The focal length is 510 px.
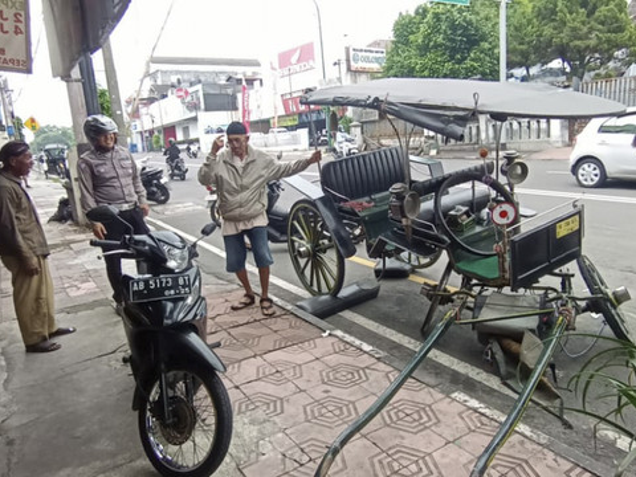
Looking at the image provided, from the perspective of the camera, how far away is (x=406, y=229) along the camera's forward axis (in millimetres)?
4176

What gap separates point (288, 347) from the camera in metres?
3.84

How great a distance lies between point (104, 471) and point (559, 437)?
237cm

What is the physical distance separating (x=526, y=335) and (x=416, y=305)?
152 cm

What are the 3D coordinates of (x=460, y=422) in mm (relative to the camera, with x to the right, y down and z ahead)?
(775, 1002, 2830)

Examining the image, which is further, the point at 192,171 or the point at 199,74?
the point at 199,74

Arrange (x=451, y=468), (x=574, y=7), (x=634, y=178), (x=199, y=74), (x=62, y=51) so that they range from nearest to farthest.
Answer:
(x=451, y=468), (x=62, y=51), (x=634, y=178), (x=574, y=7), (x=199, y=74)

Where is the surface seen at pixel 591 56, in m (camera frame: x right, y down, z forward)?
(10.57, -7.06, 20.35)

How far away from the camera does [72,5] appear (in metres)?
6.06

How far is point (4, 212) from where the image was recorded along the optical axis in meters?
3.61

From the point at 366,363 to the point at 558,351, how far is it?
1.36m

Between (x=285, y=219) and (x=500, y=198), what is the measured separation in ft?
10.3

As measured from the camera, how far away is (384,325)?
14.1 ft

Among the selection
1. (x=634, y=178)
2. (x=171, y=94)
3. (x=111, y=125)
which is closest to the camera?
(x=111, y=125)

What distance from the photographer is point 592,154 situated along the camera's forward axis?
9.98 m

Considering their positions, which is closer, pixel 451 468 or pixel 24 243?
pixel 451 468

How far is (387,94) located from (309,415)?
2.46 m

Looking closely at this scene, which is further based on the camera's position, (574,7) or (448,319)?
(574,7)

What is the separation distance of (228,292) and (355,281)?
4.40 feet

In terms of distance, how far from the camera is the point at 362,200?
17.1 feet

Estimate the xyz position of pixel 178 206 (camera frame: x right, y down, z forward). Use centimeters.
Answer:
(-334, -77, 1201)

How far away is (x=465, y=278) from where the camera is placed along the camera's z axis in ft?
12.7

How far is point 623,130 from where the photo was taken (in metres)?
9.66
